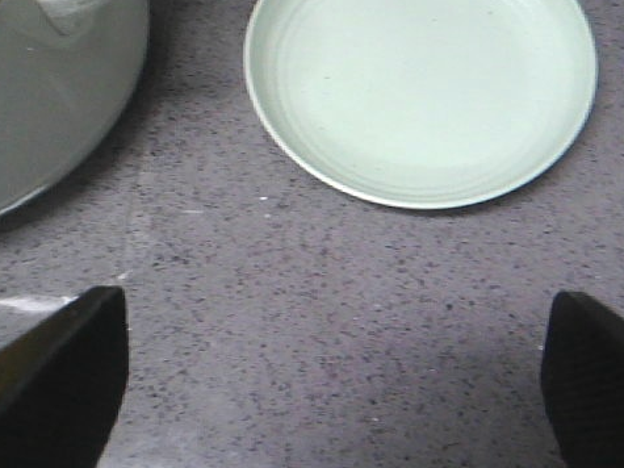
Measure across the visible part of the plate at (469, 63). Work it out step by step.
True size ≈ 19.4 cm
Opposite edges: (245, 63), (595, 63)
Size in pixels = 595 - 245 = 350 px
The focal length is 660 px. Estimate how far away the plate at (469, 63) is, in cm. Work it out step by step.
Depth = focal length · true size / size in pixels = 660 · 19.4 / 350 = 36.6 cm
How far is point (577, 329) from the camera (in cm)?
10.8
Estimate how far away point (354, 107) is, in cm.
37.9
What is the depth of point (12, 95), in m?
0.286
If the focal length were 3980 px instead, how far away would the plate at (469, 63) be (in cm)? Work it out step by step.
Depth = focal length · true size / size in pixels = 3980 · 19.4 / 350 = 220.6 cm
